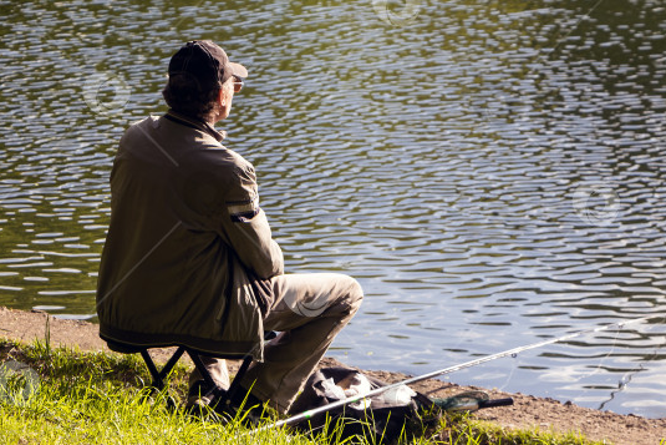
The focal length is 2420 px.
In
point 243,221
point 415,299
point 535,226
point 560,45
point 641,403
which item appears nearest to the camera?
point 243,221

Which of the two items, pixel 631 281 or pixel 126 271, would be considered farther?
pixel 631 281

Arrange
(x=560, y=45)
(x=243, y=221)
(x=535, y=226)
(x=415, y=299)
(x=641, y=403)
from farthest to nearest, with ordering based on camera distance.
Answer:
(x=560, y=45)
(x=535, y=226)
(x=415, y=299)
(x=641, y=403)
(x=243, y=221)

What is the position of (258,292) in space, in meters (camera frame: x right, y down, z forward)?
(-0.31, 0.29, 9.99)

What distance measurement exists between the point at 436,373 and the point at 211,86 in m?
2.41

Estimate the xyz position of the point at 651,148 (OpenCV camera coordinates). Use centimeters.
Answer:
(345, -80, 2616)

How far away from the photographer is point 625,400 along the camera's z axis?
574 inches

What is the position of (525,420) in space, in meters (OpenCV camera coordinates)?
(0.94, 0.97, 11.81)

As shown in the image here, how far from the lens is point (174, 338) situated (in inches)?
387

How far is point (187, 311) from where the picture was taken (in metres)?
9.79

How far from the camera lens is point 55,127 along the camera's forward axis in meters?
29.6

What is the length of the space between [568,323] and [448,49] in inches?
812

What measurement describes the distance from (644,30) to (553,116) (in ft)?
32.6

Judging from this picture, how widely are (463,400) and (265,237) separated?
92.6 inches

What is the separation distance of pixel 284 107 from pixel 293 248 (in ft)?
34.9

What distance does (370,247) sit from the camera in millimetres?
20451

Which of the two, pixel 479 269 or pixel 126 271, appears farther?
pixel 479 269

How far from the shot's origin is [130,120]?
1190 inches

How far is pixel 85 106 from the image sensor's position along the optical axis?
104 ft

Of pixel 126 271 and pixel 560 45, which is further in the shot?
pixel 560 45

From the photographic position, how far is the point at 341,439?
10761 millimetres

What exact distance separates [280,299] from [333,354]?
597 cm

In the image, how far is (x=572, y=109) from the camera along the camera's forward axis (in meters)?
29.8
